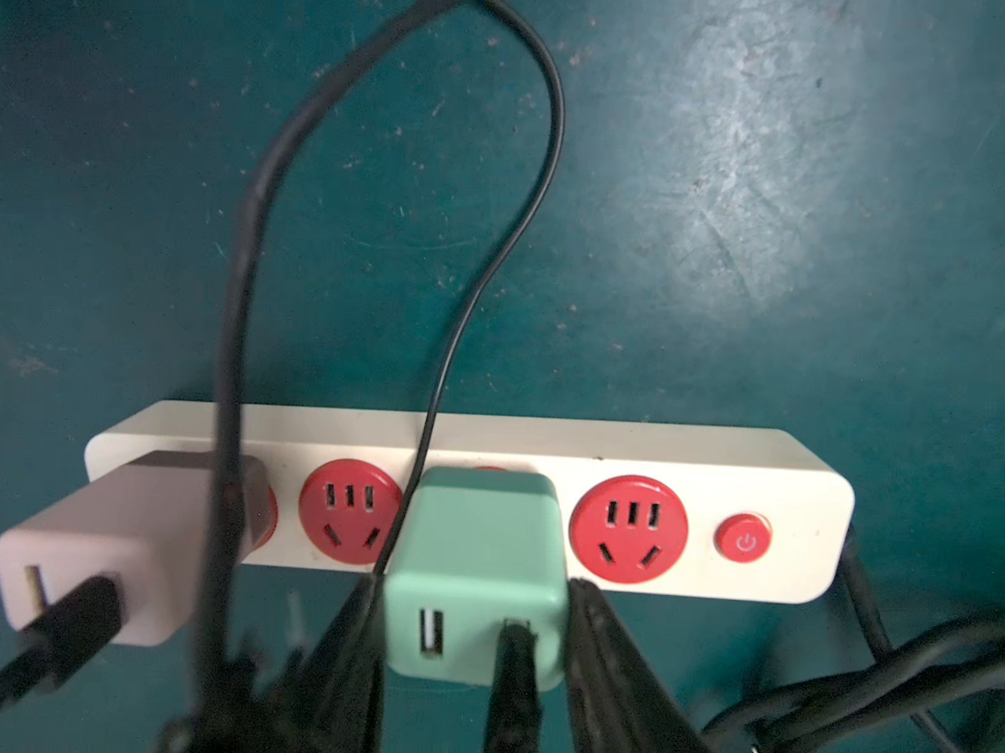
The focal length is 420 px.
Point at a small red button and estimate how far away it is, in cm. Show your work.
Position in the image: (742, 537)
Opposite edges: (725, 556), (762, 519)
Apparent span = √((762 − 725)² + (556 − 519)²) = 52 px
Real span ≈ 1.5 cm
Distance from the camera = focal length × real span ÷ apparent span = 420 × 1.5 ÷ 52 = 12.1 cm
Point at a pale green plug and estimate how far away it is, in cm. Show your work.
Position in the image: (478, 576)
Opposite edges: (388, 569), (566, 584)
Apparent span = √((566 − 388)² + (584 − 569)²) = 179 px
Real span ≈ 3.8 cm
Distance from the camera = focal length × real span ÷ apparent span = 420 × 3.8 ÷ 179 = 8.9 cm
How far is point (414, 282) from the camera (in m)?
0.14
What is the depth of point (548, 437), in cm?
13.8
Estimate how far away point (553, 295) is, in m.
0.14
